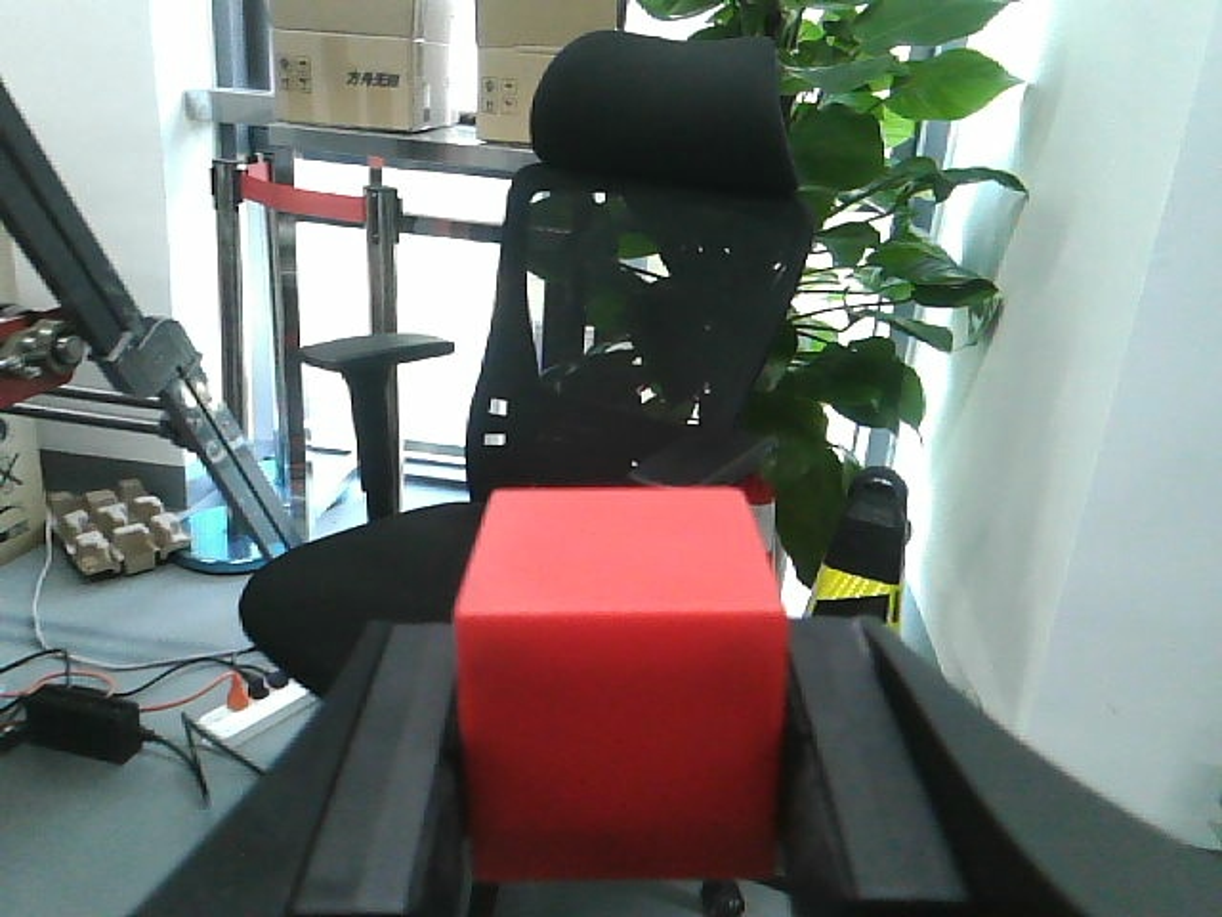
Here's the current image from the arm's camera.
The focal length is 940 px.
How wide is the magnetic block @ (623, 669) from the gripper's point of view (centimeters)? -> about 3.1 cm
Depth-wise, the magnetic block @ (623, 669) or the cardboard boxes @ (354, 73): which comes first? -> the magnetic block
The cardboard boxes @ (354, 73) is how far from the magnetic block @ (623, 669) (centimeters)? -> about 178.5 cm
